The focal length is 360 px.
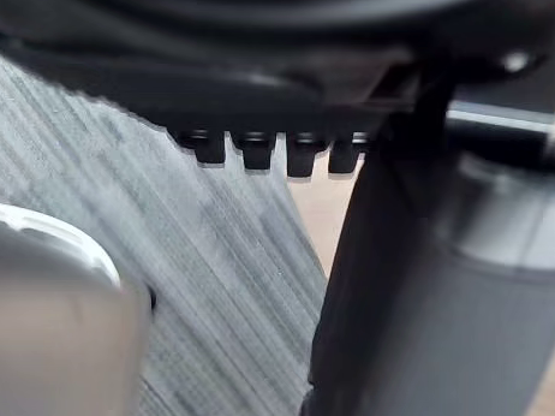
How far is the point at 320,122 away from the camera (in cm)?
6.3

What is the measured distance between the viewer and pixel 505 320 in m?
0.049

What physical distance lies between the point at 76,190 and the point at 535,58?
0.594 metres

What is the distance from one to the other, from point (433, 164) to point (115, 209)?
1.909 ft

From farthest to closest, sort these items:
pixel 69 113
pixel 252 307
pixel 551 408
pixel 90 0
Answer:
pixel 252 307 > pixel 69 113 > pixel 551 408 > pixel 90 0

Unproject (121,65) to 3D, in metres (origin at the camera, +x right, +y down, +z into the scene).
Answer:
(-0.022, -0.020, 0.053)

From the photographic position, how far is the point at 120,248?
561mm

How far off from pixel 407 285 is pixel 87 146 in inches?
23.44

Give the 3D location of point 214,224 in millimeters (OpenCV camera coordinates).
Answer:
(-112, 29, 635)

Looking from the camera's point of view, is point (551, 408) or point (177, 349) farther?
point (177, 349)

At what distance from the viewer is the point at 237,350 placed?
63.7 cm

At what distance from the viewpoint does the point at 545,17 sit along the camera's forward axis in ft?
0.144

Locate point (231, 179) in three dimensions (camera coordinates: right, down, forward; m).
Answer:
(-0.085, -0.051, 0.657)

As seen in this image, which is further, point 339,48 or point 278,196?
point 278,196

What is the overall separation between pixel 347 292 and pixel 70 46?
5.7cm

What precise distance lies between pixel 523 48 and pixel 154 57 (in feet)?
0.161

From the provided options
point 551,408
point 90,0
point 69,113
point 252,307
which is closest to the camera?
point 90,0

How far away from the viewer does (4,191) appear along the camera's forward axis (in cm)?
50.0

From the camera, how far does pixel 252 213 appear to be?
67.3 cm

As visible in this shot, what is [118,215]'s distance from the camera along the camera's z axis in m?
0.564

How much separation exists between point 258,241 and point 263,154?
578 millimetres

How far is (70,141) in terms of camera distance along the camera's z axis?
0.542 meters
